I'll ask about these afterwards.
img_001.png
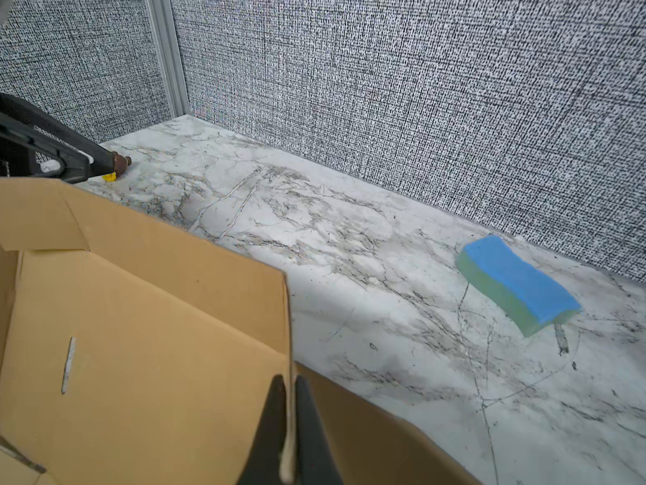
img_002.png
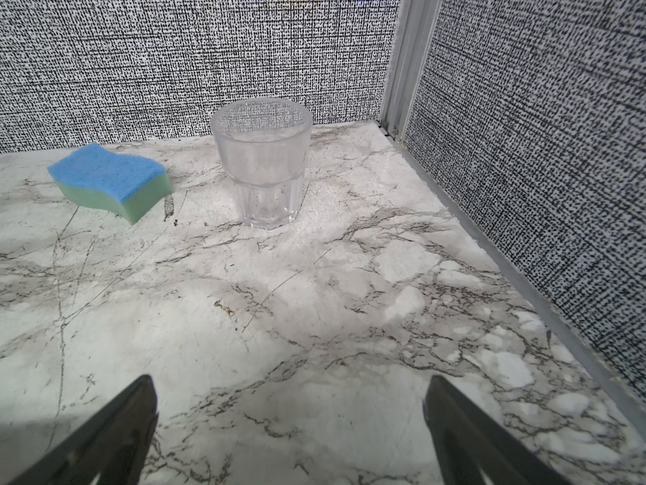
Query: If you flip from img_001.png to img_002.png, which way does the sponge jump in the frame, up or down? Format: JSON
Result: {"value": "up"}
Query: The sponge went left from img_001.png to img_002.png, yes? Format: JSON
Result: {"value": "yes"}
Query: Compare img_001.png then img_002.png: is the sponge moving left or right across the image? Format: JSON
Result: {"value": "left"}
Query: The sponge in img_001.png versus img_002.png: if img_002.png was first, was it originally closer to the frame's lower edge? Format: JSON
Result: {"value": "no"}
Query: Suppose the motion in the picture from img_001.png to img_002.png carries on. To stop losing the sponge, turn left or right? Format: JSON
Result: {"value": "left"}
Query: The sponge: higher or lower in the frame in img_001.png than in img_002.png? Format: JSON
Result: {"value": "lower"}
